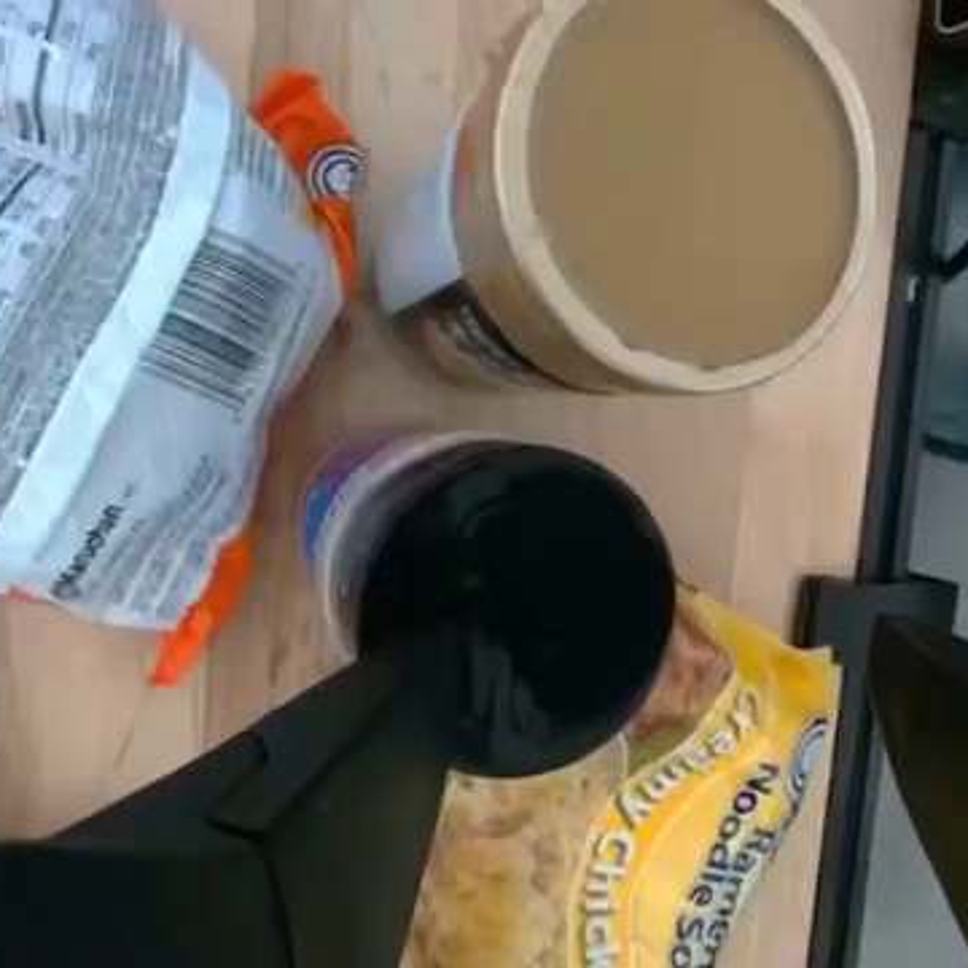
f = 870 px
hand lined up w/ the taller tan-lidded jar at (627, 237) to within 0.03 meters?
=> no
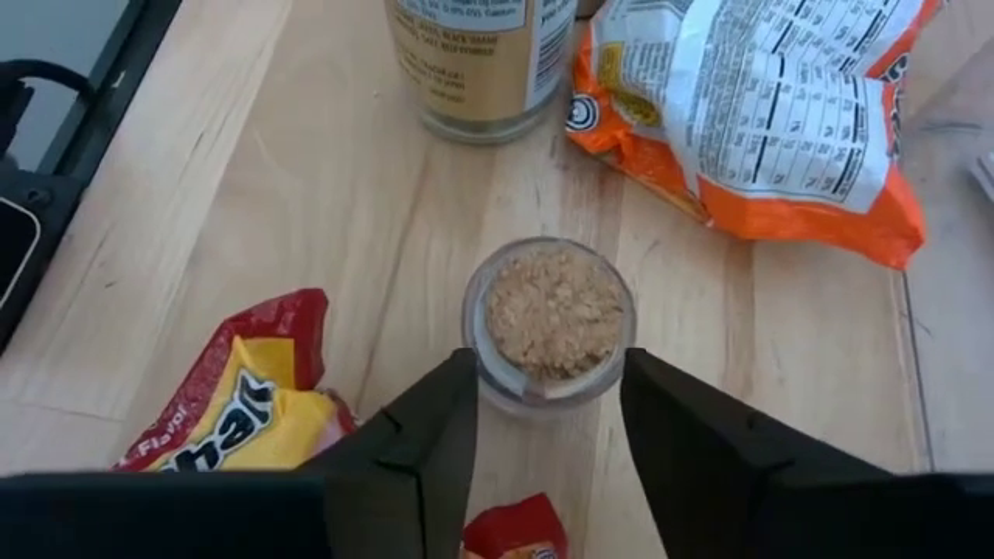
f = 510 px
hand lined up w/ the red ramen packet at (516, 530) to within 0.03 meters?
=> no
